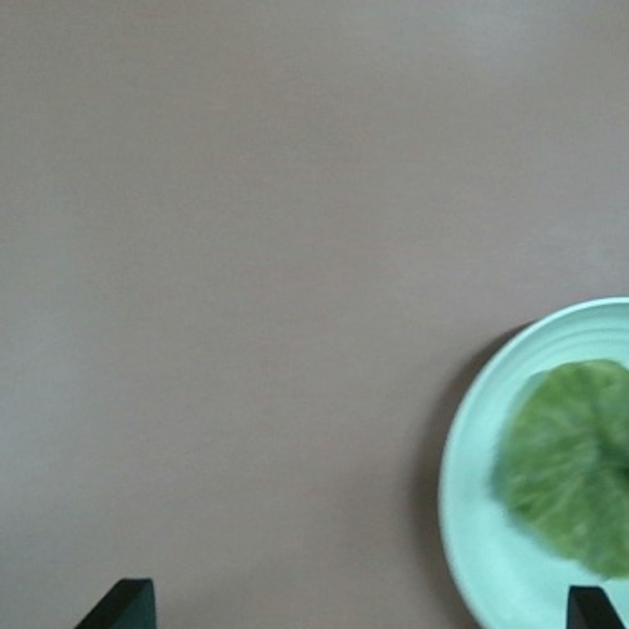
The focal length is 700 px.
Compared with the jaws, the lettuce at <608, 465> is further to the right in the image.
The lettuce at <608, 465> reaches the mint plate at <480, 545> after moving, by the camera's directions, 7 centimetres to the left, 4 centimetres down and 1 centimetre back.
